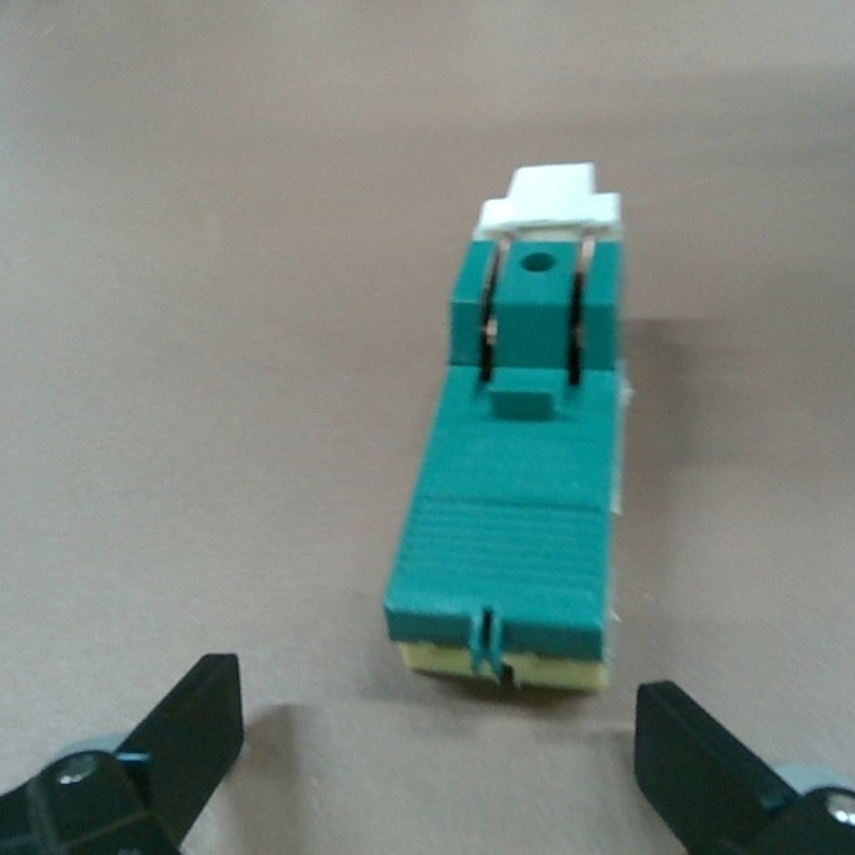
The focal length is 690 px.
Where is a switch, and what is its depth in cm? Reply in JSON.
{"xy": [519, 481], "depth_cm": 15.1}
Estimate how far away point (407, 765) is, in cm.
14.2
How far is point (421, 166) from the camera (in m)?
0.327
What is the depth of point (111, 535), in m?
0.192
